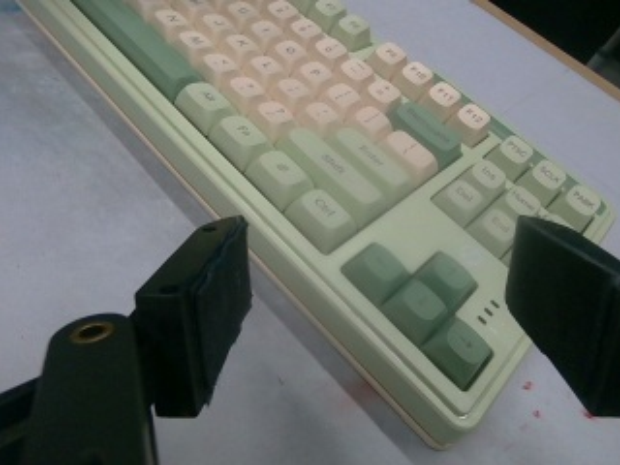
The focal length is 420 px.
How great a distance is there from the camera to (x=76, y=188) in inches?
6.70

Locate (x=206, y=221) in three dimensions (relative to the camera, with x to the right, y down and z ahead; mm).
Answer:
(-41, -4, 175)

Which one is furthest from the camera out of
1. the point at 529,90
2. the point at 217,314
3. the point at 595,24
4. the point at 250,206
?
the point at 595,24

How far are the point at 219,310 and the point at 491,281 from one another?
116 mm

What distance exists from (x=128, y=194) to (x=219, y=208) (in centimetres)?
3.8

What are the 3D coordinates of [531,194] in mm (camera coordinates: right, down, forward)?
(101, -17, 182)

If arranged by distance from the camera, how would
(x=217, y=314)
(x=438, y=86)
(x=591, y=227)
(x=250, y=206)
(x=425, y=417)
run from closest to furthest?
(x=217, y=314) < (x=425, y=417) < (x=250, y=206) < (x=591, y=227) < (x=438, y=86)

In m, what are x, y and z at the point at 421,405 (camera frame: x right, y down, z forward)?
(0.036, 0.055, 0.131)

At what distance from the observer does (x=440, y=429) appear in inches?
5.12

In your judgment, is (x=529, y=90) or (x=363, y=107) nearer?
(x=363, y=107)

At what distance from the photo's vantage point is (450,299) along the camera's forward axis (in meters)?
0.146

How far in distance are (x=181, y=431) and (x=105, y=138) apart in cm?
12.7

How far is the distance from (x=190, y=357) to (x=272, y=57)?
0.176 meters

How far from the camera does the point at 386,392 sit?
0.140 m

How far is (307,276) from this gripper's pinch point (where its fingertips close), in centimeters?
4.2

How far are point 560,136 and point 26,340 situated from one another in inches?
13.06

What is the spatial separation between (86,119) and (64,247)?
0.225ft

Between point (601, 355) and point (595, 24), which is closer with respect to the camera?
point (601, 355)

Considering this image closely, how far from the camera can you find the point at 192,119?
0.177m

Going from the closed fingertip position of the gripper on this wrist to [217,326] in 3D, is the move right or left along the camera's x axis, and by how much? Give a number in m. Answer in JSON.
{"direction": "left", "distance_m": 0.036}

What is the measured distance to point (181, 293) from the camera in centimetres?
6.9

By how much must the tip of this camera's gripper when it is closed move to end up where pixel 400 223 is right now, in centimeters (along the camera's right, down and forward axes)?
(1.8, -1.0, 5.6)

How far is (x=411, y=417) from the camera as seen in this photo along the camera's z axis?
137mm

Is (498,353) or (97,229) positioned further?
(97,229)

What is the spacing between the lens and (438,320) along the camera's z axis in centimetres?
13.9

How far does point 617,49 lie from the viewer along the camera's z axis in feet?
4.280

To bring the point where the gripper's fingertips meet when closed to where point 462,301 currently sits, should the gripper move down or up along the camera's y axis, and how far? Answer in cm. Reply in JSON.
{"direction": "down", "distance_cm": 1.8}
